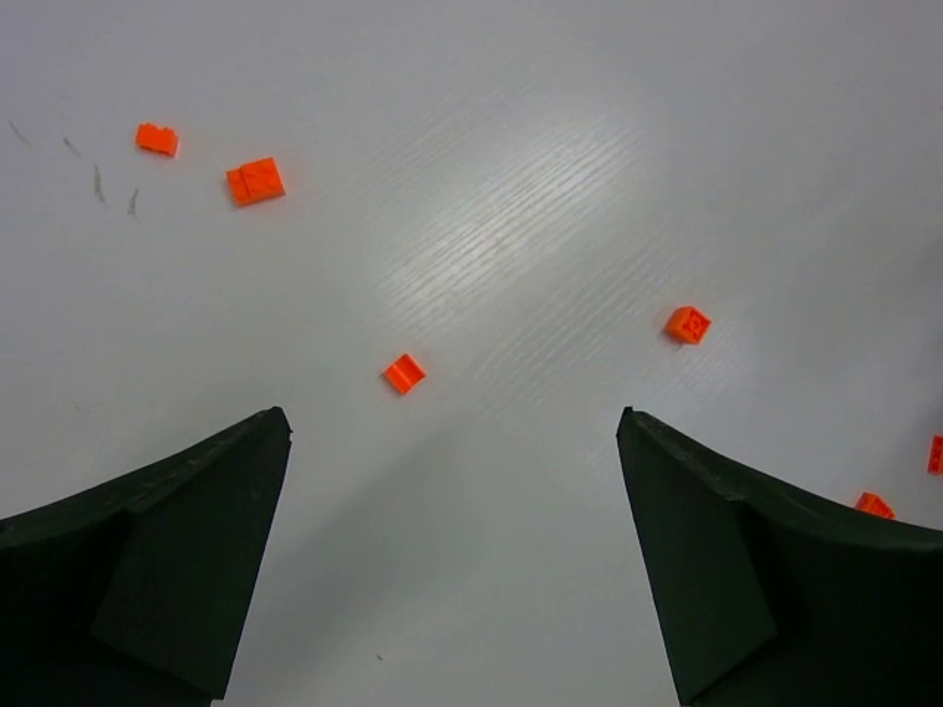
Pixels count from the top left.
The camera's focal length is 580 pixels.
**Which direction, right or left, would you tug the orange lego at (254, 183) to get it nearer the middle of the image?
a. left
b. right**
b. right

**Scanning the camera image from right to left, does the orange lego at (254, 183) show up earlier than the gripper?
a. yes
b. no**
b. no

